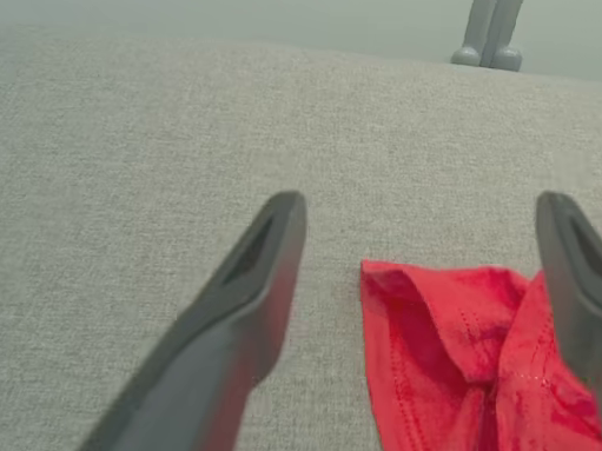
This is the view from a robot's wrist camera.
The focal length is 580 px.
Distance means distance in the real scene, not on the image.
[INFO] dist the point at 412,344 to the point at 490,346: 0.034 m.
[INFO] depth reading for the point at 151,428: 0.069 m.
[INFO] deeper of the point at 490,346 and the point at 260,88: The point at 260,88.
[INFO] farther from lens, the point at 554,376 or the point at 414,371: The point at 414,371.
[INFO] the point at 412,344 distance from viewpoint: 0.246 m.
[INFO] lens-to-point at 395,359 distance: 0.243 m.
